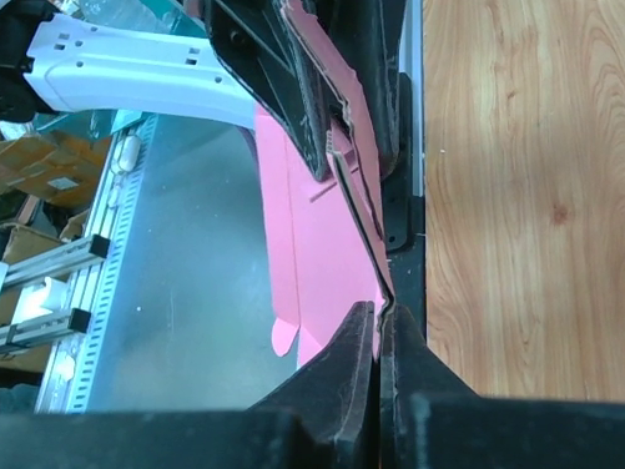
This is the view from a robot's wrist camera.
Point [588, 175] appears at a camera distance of 383 mm.
Out of point [507, 351] and point [25, 96], the one further from the camera is point [25, 96].
From the viewpoint of this photo, point [242, 341] is 551 mm away.
The distance from the camera to point [571, 235] is 373 mm.
Of point [119, 24] and point [606, 188], the camera is closer to point [606, 188].
